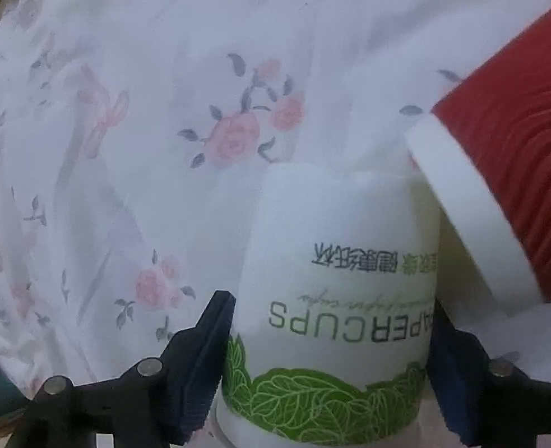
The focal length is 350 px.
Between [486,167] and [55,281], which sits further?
[55,281]

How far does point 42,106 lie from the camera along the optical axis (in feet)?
0.62

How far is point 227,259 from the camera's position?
0.14 metres

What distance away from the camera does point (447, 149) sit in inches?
2.43

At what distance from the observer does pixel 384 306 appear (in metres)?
0.08

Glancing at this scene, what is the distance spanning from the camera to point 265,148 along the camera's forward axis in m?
0.13

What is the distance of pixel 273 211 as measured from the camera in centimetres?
8.6

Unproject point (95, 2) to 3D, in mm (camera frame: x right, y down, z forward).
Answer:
(-124, -140, 169)

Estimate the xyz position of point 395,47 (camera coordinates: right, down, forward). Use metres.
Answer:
(0.043, -0.065, 0.110)

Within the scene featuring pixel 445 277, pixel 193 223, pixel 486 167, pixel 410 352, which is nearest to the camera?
pixel 486 167

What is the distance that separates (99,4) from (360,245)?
217 mm

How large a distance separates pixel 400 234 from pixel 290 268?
1.07 inches

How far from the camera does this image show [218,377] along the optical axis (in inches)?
3.71

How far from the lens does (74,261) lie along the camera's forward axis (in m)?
0.18

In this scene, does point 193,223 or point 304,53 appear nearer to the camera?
point 304,53

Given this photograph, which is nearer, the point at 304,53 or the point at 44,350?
the point at 304,53

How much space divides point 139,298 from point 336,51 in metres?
0.14

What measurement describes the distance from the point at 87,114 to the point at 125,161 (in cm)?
4.7

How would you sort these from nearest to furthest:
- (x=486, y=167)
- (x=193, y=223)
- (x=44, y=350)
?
(x=486, y=167) → (x=193, y=223) → (x=44, y=350)

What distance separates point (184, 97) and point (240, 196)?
2.11 inches

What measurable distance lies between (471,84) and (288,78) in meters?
0.08

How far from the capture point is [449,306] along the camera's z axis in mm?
109

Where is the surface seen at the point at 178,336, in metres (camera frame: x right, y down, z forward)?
(-0.029, 0.032, 0.093)
